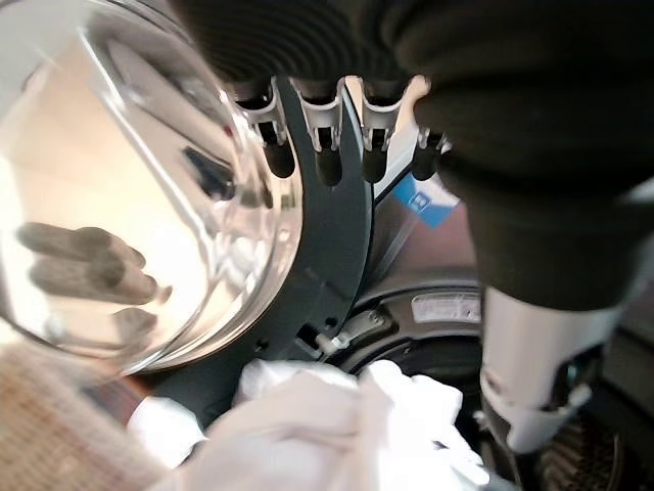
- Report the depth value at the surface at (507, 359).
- 8.1 cm.
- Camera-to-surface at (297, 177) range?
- It's about 26.8 cm away.
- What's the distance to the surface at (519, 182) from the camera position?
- 5.5 cm, roughly.
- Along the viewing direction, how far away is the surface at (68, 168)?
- 24.0 cm.
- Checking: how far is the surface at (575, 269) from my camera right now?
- Maybe 6.0 cm.
